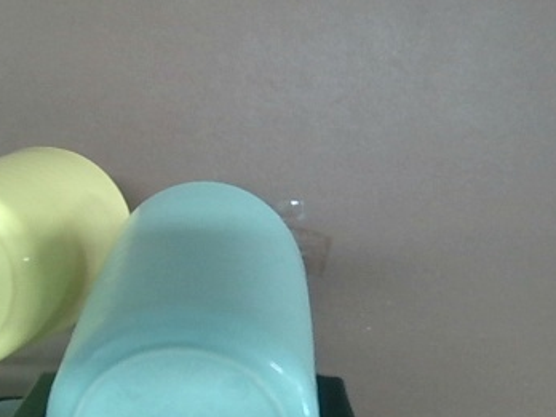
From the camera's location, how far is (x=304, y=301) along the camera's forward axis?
0.556 ft

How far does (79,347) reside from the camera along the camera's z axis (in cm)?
12.6

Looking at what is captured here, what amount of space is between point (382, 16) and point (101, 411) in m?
0.27

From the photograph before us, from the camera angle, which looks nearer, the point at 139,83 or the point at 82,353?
the point at 82,353

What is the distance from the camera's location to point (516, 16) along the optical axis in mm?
332

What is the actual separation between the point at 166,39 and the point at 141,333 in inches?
9.49

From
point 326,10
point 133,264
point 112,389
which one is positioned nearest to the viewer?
point 112,389

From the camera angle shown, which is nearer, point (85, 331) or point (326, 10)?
point (85, 331)

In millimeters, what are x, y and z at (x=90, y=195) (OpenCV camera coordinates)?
(-69, -5, 222)

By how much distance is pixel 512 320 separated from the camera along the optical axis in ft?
1.13

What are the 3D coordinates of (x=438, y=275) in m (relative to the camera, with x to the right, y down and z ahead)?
(0.086, 0.036, 0.342)

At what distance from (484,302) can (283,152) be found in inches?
5.34

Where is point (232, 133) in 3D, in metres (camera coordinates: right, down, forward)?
(-0.025, -0.041, 0.335)

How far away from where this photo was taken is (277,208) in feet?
1.11

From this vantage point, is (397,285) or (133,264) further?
(397,285)

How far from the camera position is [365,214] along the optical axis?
1.113ft

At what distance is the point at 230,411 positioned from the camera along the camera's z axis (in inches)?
4.84

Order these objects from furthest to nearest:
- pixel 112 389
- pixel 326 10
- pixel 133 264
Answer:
pixel 326 10, pixel 133 264, pixel 112 389

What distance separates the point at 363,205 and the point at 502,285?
0.283 ft

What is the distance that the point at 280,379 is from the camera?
0.12 m

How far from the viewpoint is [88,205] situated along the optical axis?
21.6 centimetres

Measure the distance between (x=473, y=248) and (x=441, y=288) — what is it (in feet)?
0.09

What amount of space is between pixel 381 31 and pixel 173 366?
0.843 feet
